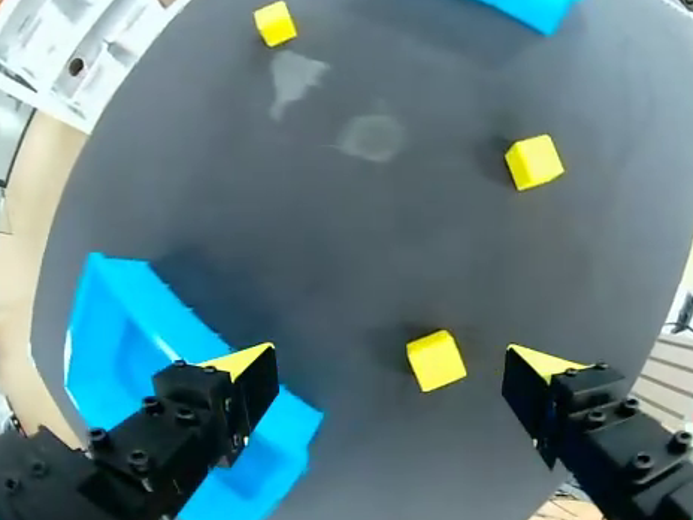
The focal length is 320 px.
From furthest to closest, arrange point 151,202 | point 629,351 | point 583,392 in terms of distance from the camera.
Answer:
point 151,202 > point 629,351 > point 583,392

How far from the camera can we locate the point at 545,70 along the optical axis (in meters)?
0.209

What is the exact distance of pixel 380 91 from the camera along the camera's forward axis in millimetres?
233

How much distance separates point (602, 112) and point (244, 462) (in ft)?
1.551

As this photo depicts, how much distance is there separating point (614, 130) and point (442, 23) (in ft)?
0.648

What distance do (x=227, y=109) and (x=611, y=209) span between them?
0.360 metres

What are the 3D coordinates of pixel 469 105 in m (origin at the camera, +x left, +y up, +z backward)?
(-0.098, 0.126, -0.220)

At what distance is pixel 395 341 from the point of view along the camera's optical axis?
0.225m

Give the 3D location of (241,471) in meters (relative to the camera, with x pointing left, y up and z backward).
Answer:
(0.108, -0.203, -0.241)

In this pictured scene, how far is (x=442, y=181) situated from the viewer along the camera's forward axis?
8.75 inches

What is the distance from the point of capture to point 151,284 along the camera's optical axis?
23.6 centimetres

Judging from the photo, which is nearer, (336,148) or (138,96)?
(336,148)

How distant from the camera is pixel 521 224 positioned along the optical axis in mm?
211

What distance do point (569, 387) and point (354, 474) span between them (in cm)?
23.2

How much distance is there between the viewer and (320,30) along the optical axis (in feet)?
0.809

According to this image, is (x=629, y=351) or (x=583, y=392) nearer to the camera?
(x=583, y=392)

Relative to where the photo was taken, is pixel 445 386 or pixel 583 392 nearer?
pixel 583 392

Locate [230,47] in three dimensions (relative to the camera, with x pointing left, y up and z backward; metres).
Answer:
(0.133, 0.220, -0.263)

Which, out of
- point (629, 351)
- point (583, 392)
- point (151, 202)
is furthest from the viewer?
point (151, 202)

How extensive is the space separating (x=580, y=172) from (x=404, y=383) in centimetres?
22.6

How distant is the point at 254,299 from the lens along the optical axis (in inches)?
9.57

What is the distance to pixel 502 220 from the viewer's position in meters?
0.214

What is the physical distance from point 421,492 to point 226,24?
1.692ft
